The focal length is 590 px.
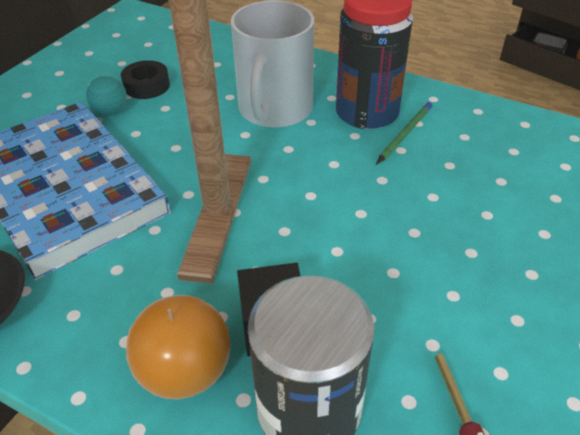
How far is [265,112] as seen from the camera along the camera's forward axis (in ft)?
2.066

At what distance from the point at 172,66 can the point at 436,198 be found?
1.246ft

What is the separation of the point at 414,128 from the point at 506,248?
0.613 feet

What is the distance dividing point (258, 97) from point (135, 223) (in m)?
0.172

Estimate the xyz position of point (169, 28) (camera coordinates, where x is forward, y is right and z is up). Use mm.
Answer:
(818, -165, 260)

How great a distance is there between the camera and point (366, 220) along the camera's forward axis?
55.5cm

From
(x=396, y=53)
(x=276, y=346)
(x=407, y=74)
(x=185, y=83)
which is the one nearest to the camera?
(x=276, y=346)

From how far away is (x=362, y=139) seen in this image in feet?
2.104

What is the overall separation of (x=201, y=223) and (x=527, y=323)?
29.1 centimetres

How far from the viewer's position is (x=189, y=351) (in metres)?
0.391

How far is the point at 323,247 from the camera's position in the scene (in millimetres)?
533

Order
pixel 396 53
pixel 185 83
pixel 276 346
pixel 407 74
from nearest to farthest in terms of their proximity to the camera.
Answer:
1. pixel 276 346
2. pixel 185 83
3. pixel 396 53
4. pixel 407 74

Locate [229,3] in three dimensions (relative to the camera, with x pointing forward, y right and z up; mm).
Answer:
(2446, -250, 882)

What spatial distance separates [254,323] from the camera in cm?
34.6

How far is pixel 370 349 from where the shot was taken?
1.120 ft

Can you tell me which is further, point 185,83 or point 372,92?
point 372,92

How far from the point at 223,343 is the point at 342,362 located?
0.112m

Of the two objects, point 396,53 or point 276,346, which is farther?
point 396,53

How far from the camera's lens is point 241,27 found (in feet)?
2.101

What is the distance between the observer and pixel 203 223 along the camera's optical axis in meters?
0.538

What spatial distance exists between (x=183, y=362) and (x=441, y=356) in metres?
0.189

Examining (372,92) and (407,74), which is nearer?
(372,92)

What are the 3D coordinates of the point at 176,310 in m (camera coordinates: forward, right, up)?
(0.406, -0.077, -0.063)
